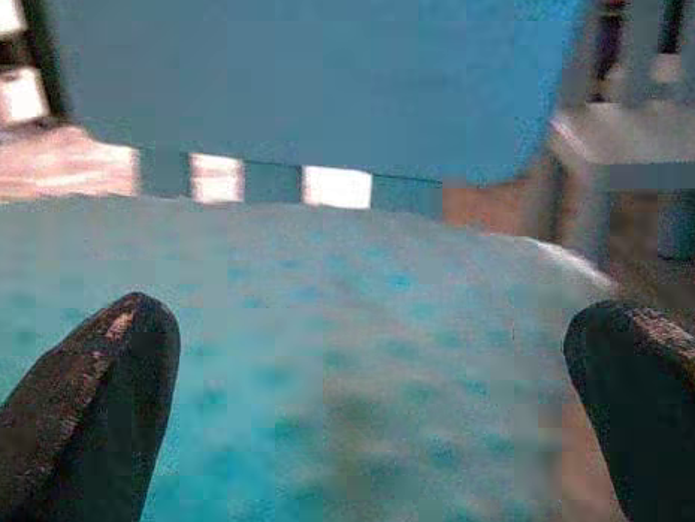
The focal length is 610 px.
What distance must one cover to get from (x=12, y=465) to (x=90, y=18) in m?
0.408

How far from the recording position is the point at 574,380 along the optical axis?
0.107 meters

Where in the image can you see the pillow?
(337, 418)

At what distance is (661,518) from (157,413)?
0.236 feet

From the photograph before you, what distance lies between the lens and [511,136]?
0.335 m

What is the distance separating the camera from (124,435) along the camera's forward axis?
78mm

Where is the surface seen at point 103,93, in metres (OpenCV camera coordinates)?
(-0.168, -0.115, 0.415)

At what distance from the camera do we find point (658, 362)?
81mm

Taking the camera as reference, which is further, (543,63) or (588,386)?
(543,63)

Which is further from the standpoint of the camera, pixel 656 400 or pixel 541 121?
pixel 541 121

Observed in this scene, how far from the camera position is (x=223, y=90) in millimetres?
382

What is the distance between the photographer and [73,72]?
419 mm

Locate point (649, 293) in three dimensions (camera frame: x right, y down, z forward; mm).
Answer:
(498, 55, 1021)

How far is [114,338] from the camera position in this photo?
0.257ft

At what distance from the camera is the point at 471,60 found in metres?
0.323

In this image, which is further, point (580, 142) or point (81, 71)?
point (580, 142)

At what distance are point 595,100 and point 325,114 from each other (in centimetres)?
84.3

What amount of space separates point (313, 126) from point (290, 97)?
0.022 metres
